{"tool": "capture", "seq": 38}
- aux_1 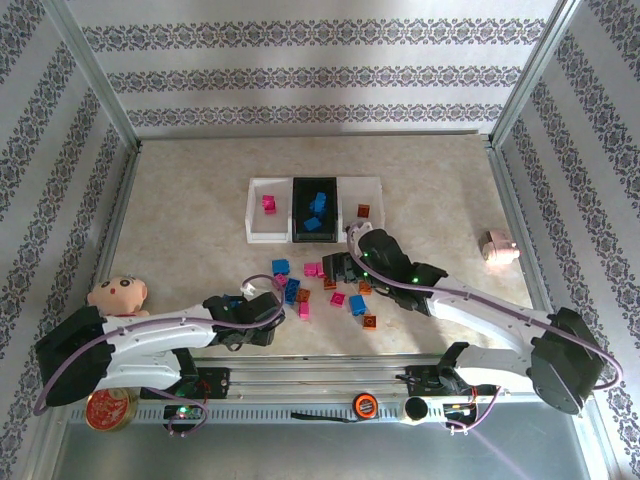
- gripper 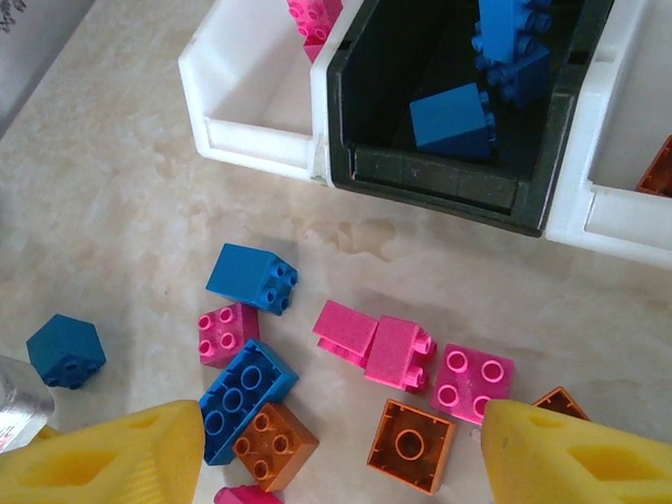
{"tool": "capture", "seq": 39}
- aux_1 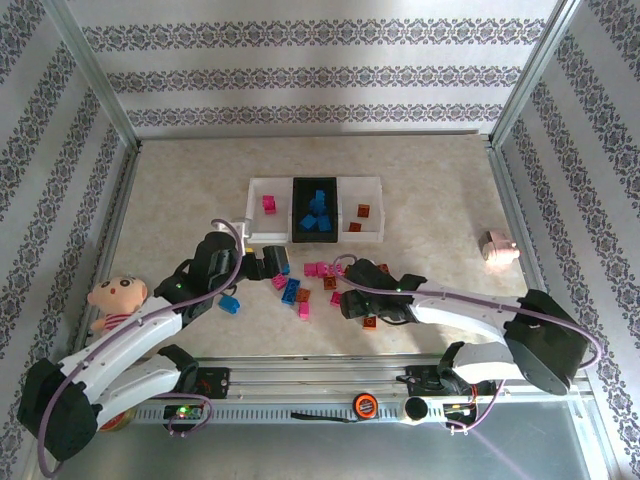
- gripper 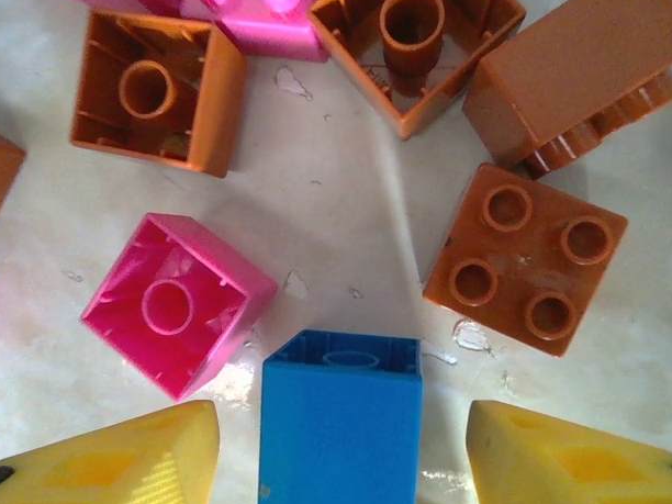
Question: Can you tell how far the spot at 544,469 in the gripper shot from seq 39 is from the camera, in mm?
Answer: Judging by eye, the spot at 544,469 in the gripper shot from seq 39 is 62 millimeters from the camera.

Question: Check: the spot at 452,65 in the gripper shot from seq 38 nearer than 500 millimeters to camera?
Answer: Yes

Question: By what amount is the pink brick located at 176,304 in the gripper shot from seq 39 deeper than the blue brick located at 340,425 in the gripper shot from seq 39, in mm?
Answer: Taking the blue brick located at 340,425 in the gripper shot from seq 39 as the reference, the pink brick located at 176,304 in the gripper shot from seq 39 is farther away by 21 millimeters.

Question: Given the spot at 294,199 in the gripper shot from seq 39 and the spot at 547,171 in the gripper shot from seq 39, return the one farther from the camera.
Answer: Of the pair the spot at 294,199 in the gripper shot from seq 39 and the spot at 547,171 in the gripper shot from seq 39, the one farther out is the spot at 294,199 in the gripper shot from seq 39.

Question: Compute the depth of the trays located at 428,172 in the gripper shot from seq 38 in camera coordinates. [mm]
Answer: The distance between the lens and the trays located at 428,172 in the gripper shot from seq 38 is 223 millimeters.

